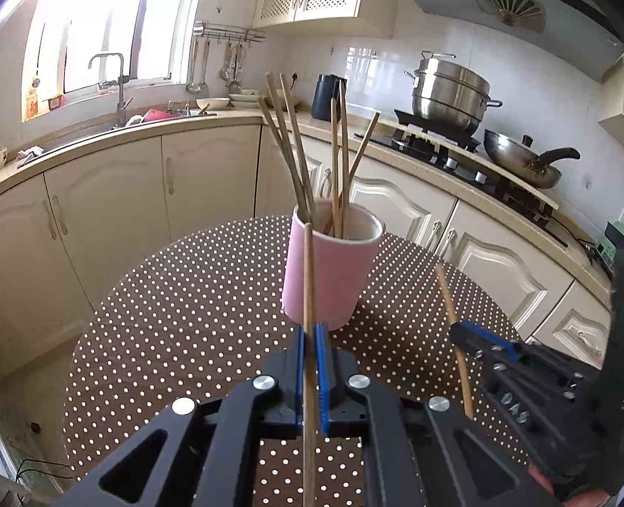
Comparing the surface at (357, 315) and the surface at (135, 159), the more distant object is the surface at (135, 159).
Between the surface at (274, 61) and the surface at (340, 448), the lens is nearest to the surface at (340, 448).
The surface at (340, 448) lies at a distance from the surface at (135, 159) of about nine hundred twelve millimetres.
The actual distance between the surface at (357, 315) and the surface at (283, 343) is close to ninety-four millimetres.
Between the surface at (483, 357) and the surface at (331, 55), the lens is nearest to the surface at (483, 357).
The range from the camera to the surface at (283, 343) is two hundred thirty-eight millimetres.
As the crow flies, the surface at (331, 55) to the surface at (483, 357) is one thousand six hundred sixty-one millimetres.
